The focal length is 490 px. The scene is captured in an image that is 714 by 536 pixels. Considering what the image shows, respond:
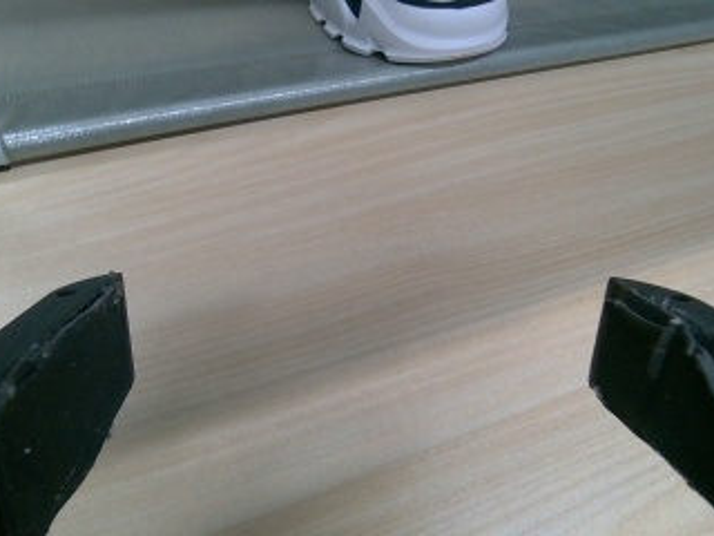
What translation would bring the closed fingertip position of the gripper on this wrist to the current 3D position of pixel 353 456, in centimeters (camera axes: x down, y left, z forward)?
(4.5, 0.1, 2.0)

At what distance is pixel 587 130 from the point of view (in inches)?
8.82

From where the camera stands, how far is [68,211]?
15.1 cm

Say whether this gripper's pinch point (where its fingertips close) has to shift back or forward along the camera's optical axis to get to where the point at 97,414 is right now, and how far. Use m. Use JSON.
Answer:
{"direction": "back", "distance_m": 0.038}

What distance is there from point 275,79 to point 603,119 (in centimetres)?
15.0

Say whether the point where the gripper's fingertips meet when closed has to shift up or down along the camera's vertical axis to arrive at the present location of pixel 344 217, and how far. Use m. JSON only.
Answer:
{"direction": "up", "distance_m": 0.025}

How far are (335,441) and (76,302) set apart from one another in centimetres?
8.4

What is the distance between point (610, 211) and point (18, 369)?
0.676 ft

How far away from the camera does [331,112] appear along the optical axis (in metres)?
0.198

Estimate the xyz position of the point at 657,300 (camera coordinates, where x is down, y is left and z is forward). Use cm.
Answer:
(0.5, -4.8, 8.2)

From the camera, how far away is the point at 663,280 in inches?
7.45

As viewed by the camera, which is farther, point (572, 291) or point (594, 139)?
point (594, 139)

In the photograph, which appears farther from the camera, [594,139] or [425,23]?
[594,139]

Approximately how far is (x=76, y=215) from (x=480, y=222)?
5.58 inches

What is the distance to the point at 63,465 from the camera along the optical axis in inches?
2.64

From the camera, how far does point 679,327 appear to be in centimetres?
7.7

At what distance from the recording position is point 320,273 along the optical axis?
0.525 feet

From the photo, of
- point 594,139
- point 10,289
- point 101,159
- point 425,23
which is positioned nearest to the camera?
point 10,289

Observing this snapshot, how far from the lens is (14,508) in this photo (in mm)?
57

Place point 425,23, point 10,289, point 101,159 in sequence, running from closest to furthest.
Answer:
1. point 10,289
2. point 101,159
3. point 425,23

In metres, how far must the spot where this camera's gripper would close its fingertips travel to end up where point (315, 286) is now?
0.046

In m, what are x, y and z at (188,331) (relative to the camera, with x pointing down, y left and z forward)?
(0.019, 0.050, 0.141)

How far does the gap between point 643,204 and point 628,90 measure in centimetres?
7.2

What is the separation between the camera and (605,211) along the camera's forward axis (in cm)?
20.1

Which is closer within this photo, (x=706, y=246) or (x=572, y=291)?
(x=572, y=291)

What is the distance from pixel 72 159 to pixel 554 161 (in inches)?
7.40

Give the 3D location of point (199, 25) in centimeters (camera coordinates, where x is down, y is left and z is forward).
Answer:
(-10.4, 6.8, 20.2)
